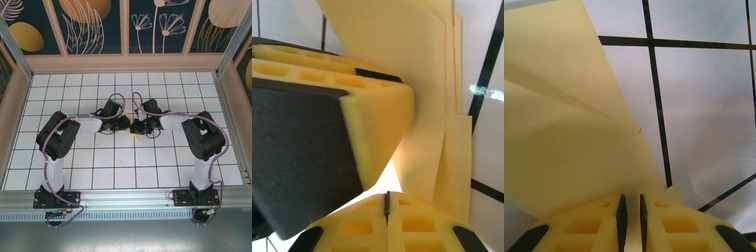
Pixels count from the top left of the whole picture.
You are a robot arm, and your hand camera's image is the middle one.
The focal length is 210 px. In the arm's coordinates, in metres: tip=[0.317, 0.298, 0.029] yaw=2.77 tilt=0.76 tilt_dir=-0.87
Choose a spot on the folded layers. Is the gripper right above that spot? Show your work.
Folded layers: pixel (424, 105)
Where the gripper would land: (408, 192)
Error right in the image ≈ 0.010 m
Error up in the image ≈ 0.044 m
Image right, in the arm's axes = (cos(yaw), sin(yaw)) = (cos(2.77), sin(2.77)) = (-0.932, 0.363)
Image up, in the arm's axes = (-sin(yaw), cos(yaw)) = (-0.363, -0.932)
Move = error right × image right + error up × image up = 0.010 × (-0.932, 0.363) + 0.044 × (-0.363, -0.932) = (-0.025, -0.037) m
Goal = tip + move = (0.317, 0.298) + (-0.025, -0.037) = (0.292, 0.261) m
Length of the move = √((-0.025)² + (-0.037)²) = 0.045 m
Lined up (within 0.02 m)? 0.045 ≥ 0.02, so no
